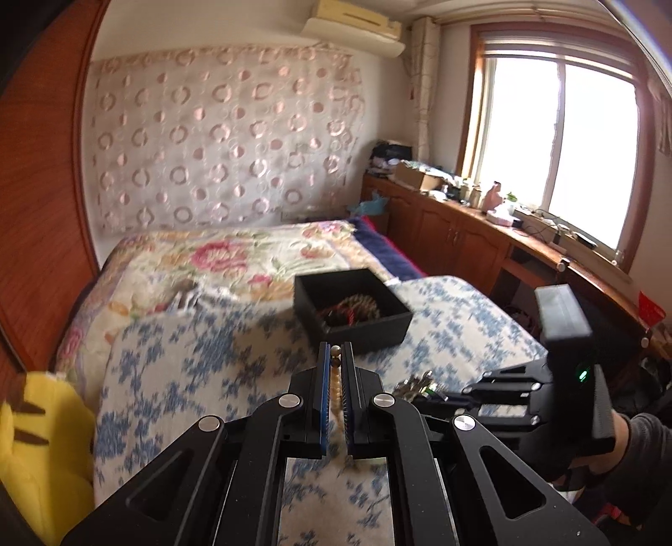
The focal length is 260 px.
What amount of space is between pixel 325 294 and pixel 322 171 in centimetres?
191.7

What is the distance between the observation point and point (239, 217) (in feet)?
6.465

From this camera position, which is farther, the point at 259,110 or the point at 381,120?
the point at 381,120

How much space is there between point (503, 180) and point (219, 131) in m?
2.175

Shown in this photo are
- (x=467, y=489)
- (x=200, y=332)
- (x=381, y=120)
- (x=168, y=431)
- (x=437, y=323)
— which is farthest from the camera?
(x=381, y=120)

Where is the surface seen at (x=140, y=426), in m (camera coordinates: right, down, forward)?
(-0.209, 0.151, 0.186)

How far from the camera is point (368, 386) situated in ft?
0.284

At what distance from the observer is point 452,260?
60.75 inches

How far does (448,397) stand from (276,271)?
0.921m

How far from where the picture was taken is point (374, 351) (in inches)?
13.31

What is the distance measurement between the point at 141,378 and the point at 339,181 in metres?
2.186

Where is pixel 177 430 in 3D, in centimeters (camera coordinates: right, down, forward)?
(-16.3, 14.9, 19.8)

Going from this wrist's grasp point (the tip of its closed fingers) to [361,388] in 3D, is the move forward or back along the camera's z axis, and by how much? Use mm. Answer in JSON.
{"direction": "back", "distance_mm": 46}

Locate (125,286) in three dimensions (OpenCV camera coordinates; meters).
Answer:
(-0.788, 0.003, 0.733)

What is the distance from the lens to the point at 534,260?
43.87 inches

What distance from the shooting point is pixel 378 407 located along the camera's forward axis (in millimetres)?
71

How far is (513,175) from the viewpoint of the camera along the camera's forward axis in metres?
1.467

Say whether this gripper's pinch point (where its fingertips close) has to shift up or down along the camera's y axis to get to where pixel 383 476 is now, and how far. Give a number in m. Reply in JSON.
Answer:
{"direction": "down", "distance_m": 0.145}

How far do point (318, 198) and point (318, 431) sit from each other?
7.341ft

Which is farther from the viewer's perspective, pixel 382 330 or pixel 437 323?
pixel 437 323

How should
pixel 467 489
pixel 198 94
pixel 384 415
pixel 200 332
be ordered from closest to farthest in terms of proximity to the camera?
pixel 467 489 → pixel 384 415 → pixel 200 332 → pixel 198 94

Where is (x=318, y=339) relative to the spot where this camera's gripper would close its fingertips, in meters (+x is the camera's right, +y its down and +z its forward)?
(-0.020, 0.029, 0.172)

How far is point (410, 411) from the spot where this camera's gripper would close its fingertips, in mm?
65

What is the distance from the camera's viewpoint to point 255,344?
0.325m

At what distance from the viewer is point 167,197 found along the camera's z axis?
1.600 meters

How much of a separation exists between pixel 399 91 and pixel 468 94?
71.2cm

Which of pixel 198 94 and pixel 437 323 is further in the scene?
pixel 198 94
